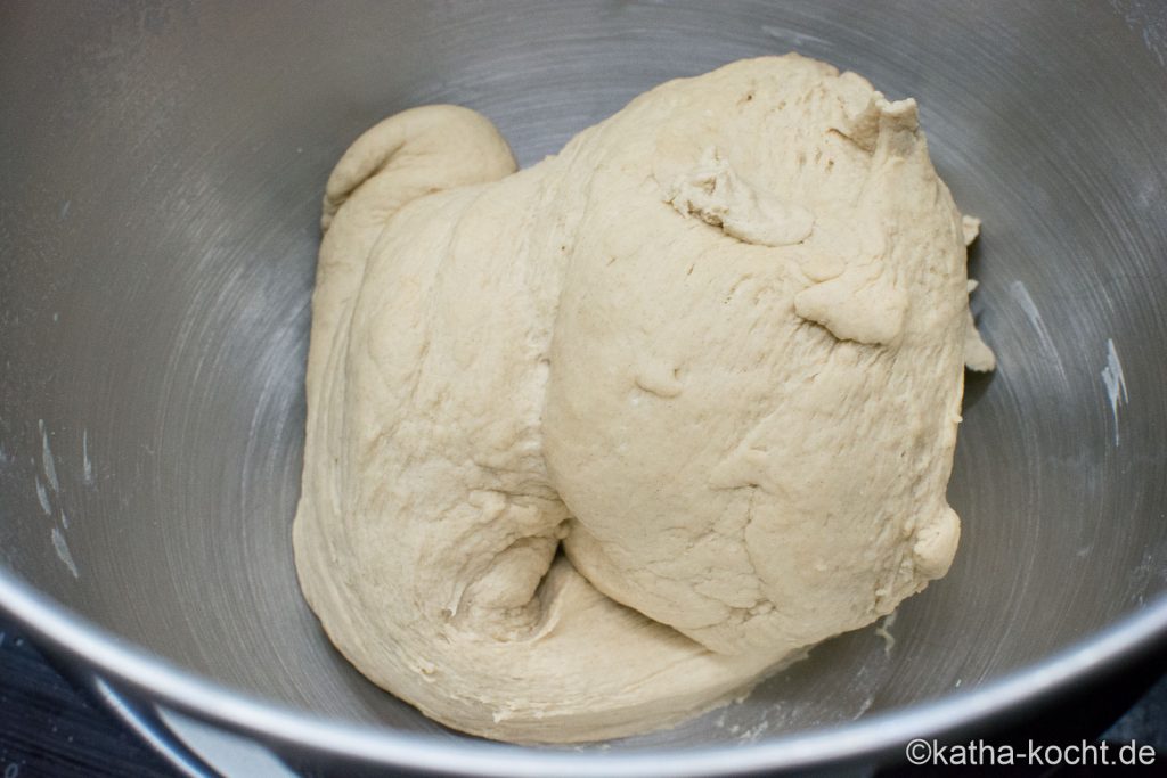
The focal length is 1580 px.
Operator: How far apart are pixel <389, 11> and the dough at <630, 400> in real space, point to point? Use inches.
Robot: They're about 5.6 inches apart.
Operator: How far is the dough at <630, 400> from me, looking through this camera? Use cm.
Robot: 33.5 centimeters, roughly.
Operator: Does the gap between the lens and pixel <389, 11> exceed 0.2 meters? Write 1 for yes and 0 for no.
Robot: 1
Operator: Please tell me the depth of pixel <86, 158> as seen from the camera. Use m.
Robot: 0.373 meters or so.
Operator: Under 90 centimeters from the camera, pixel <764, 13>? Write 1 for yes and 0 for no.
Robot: 1
